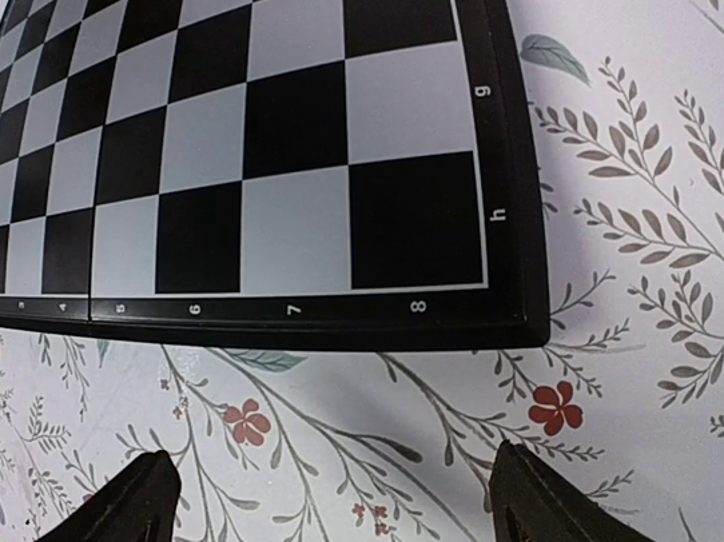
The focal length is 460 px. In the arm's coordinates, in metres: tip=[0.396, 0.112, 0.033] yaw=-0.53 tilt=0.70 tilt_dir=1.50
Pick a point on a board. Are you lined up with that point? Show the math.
Board: pixel (241, 140)
Where the gripper would land, going straight down: (365, 447)
Offset right in the image ≈ -0.030 m
Offset up in the image ≈ 0.088 m
Image right, in the arm's axes = (cos(yaw), sin(yaw)) = (cos(-0.53), sin(-0.53)) = (0.863, -0.506)
Image up, in the arm's axes = (-sin(yaw), cos(yaw)) = (0.506, 0.863)
Move = offset right · image right + offset up · image up = -0.030 · (0.863, -0.506) + 0.088 · (0.506, 0.863) = (0.019, 0.091) m
Target = tip + move = (0.396, 0.112) + (0.019, 0.091) = (0.415, 0.203) m
Distance to move = √(0.019² + 0.091²) = 0.093 m
Lined up (within 0.02 m)? 0.093 ≥ 0.02, so no
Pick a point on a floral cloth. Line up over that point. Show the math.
Floral cloth: pixel (315, 459)
Where the gripper would land, going straight down: (365, 447)
Offset right in the image ≈ -0.016 m
Offset up in the image ≈ -0.005 m
Image right, in the arm's axes = (cos(yaw), sin(yaw)) = (cos(-0.53), sin(-0.53)) = (0.863, -0.506)
Image up, in the arm's axes = (-sin(yaw), cos(yaw)) = (0.506, 0.863)
Move = offset right · image right + offset up · image up = -0.016 · (0.863, -0.506) + (-0.005) · (0.506, 0.863) = (-0.016, 0.004) m
Target = tip + move = (0.396, 0.112) + (-0.016, 0.004) = (0.380, 0.116) m
Distance to move = √((-0.016)² + 0.004²) = 0.016 m
Lined up to begin with (within 0.02 m)? 0.016 < 0.02, so yes
